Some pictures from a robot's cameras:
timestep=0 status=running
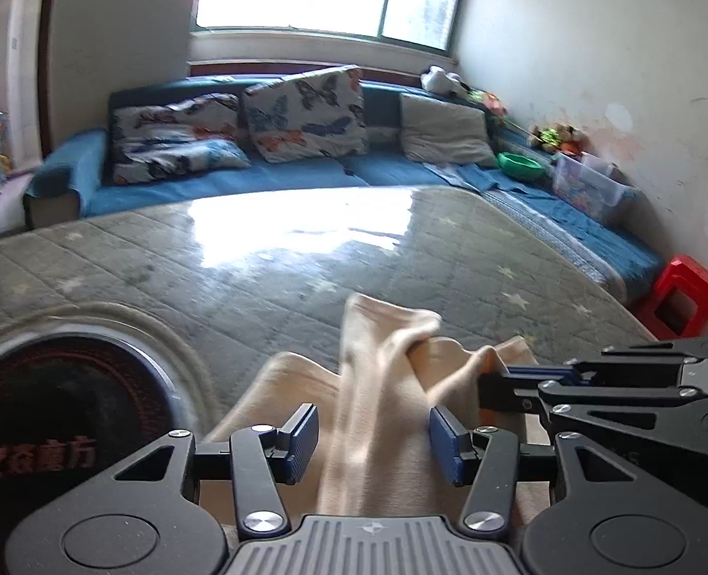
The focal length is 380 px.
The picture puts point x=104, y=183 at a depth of 1.30 metres.
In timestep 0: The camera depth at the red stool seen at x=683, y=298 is 1.19 metres.
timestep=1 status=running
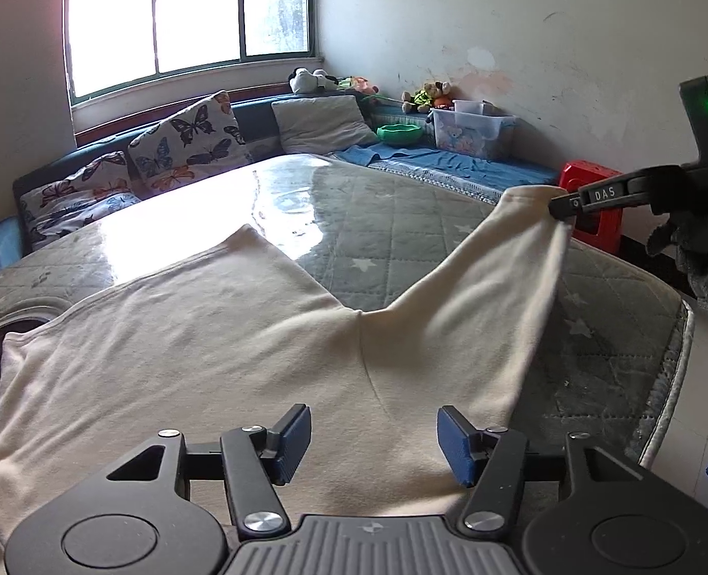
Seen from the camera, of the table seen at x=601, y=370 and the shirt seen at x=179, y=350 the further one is the shirt.
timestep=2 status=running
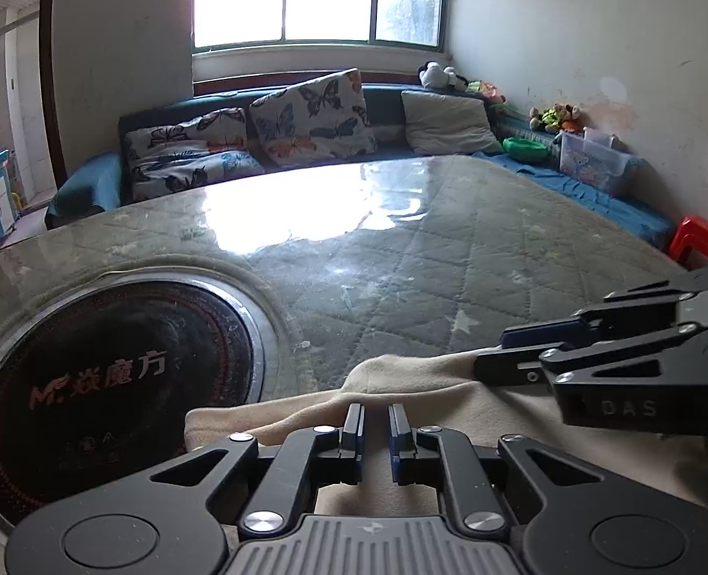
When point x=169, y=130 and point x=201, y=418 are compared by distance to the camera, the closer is point x=201, y=418.
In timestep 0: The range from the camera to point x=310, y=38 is 2.23 metres.
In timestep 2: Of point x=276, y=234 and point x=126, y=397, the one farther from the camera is point x=276, y=234.
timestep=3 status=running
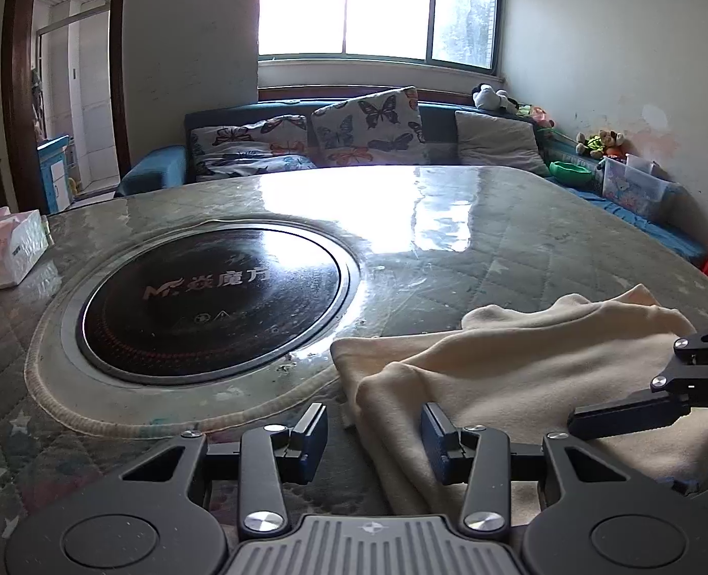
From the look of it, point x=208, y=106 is 1.84 metres from the camera.
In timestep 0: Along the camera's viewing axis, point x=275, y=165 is 1.61 metres out.
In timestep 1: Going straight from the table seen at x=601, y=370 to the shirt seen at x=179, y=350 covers 0.28 metres.
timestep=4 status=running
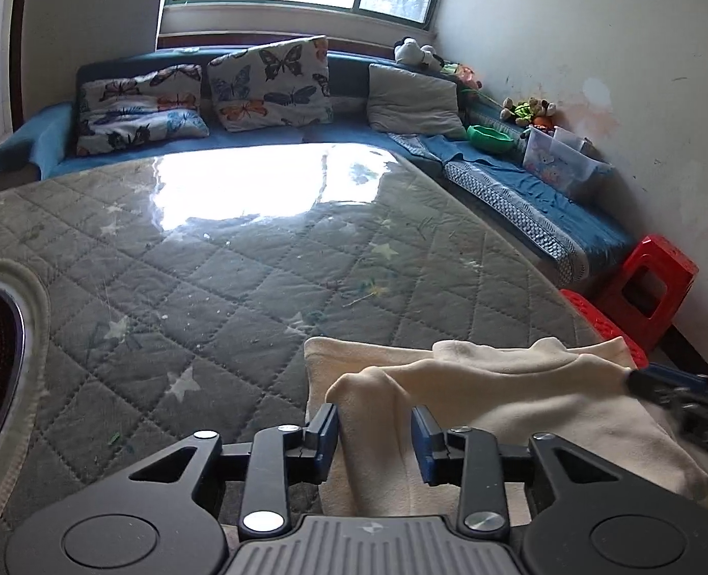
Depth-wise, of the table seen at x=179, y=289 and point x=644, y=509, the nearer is point x=644, y=509.
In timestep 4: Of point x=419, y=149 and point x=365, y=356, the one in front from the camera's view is point x=365, y=356.
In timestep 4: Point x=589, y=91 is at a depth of 1.60 metres.
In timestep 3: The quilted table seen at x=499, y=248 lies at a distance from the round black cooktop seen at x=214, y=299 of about 0.27 metres.
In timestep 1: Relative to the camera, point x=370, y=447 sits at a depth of 0.16 metres.
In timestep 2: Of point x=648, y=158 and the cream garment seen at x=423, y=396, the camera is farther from point x=648, y=158.
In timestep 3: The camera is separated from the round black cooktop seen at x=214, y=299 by 0.28 metres.
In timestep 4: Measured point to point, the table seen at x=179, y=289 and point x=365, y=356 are 0.15 metres apart.
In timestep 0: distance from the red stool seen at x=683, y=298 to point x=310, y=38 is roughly 2.70 metres
